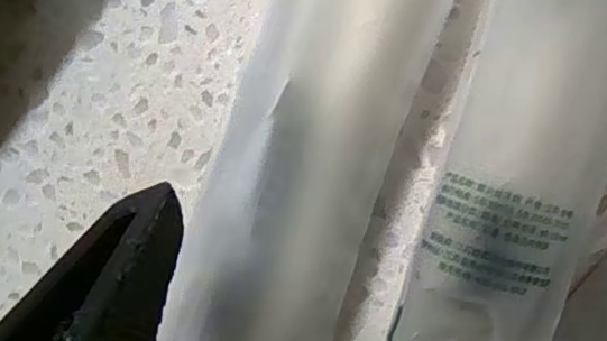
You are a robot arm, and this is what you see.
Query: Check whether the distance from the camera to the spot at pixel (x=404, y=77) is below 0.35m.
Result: yes
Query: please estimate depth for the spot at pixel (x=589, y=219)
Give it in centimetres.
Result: I'd estimate 12.9cm.
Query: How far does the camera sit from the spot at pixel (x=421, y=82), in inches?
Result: I'd estimate 5.7in.
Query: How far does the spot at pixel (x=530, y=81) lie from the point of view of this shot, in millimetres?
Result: I'd estimate 128mm.
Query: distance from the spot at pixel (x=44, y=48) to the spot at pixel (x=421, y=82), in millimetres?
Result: My estimate is 76mm.
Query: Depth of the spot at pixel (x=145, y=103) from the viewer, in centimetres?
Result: The spot at pixel (x=145, y=103) sits about 15.4cm away.
